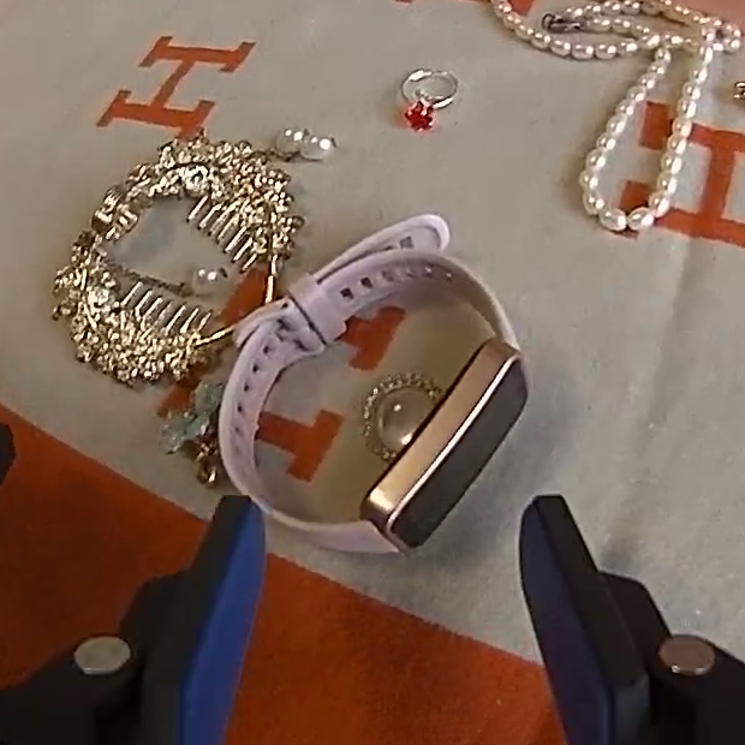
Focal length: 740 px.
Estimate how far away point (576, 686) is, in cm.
7.8
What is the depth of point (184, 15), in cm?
25.2
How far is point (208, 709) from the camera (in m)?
0.074
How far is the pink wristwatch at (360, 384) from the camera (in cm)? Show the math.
Physical size ≈ 5.9 cm
Edge pixels: (293, 283), (446, 515)
Size in the image = √((446 − 293)² + (515 − 283)²) = 278 px
Distance from the camera = focal length × physical size / size in the image = 740 × 5.9 / 278 = 15.7 cm
